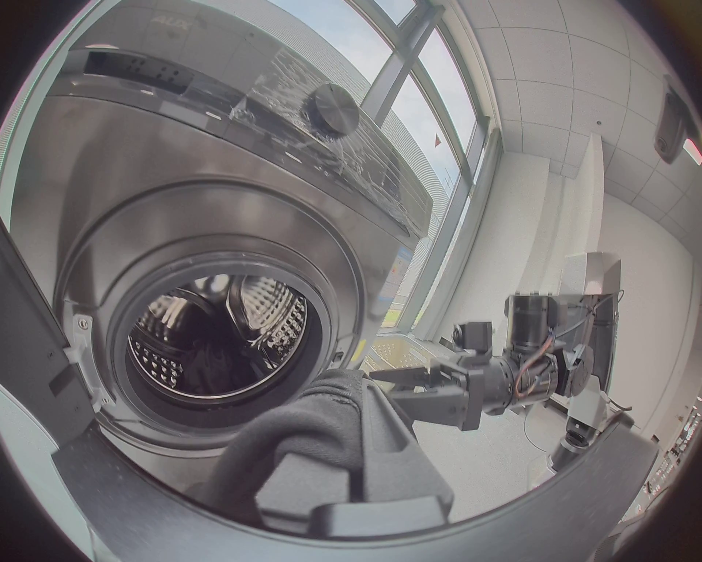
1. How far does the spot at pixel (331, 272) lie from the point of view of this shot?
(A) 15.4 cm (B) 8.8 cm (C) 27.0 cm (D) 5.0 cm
C
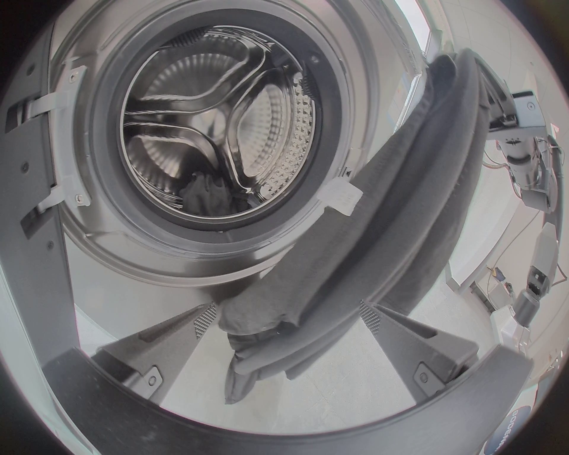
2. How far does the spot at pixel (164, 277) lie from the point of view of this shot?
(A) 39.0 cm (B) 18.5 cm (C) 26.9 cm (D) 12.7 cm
B
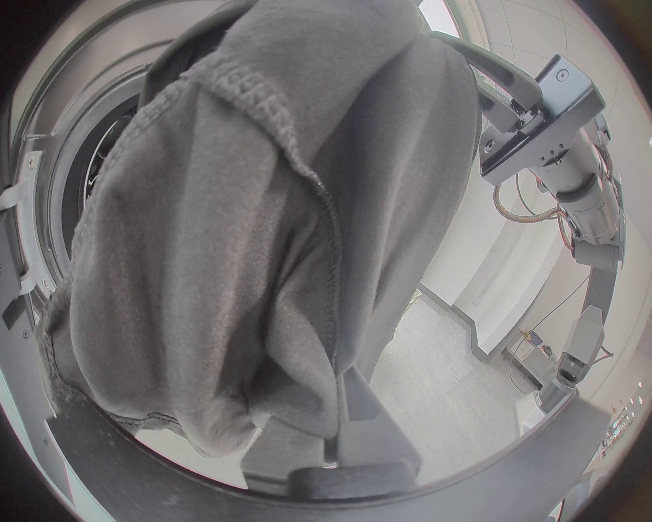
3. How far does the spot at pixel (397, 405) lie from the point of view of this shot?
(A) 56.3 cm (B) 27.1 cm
A
